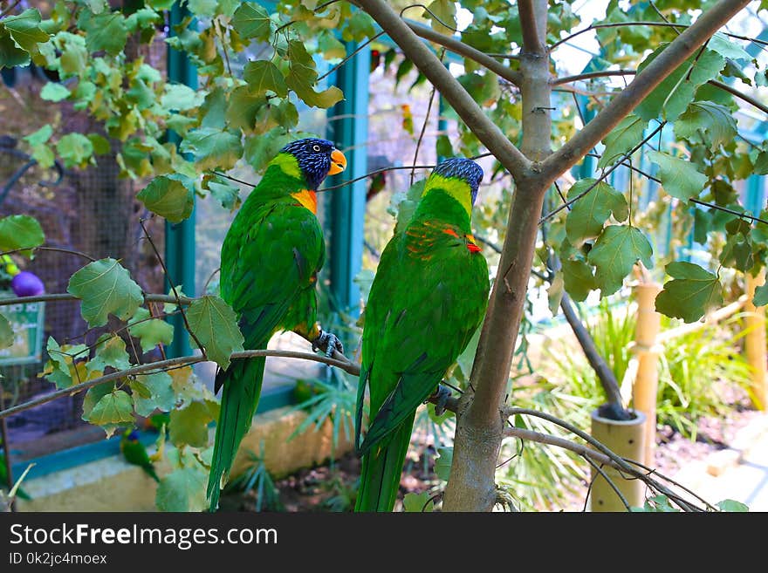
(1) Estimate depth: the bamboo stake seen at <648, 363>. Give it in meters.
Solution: It's 3.313 meters away.
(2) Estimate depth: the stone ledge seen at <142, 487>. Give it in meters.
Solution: It's 3.110 meters away.
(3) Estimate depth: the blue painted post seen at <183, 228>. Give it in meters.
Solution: It's 3.170 meters away.
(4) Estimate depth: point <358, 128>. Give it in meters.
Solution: It's 3.669 meters away.
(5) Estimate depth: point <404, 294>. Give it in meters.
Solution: It's 1.786 meters away.
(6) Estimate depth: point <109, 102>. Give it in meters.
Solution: It's 2.631 meters away.
